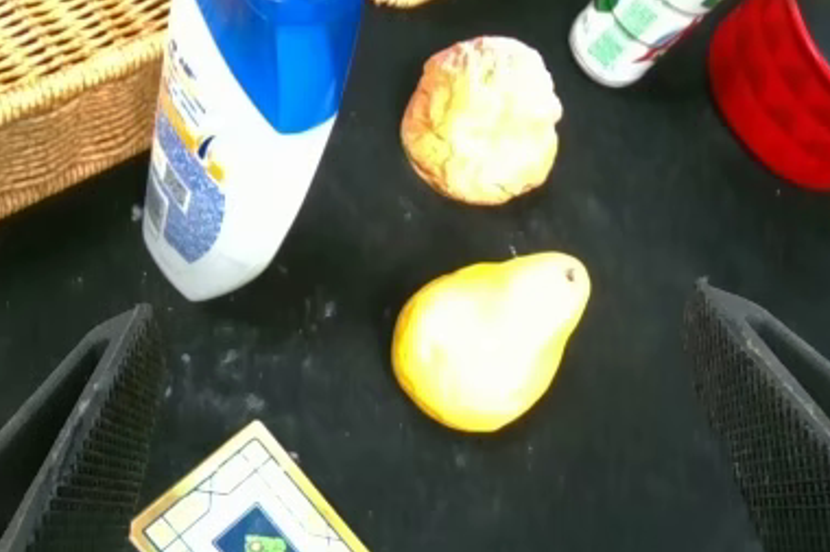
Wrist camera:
> Moving the blue-capped bottle so it sits at the pear: farther from the camera, or closer to the camera?
Farther.
> In the frame, is the blue-capped bottle to the right or to the left of the pear?
Left.
> So the gripper opens to 27 mm. Is the pear too wide for it? Reply YES or NO.
YES.
> Toward the blue-capped bottle in the image: is the pear moved up or down?
Up.
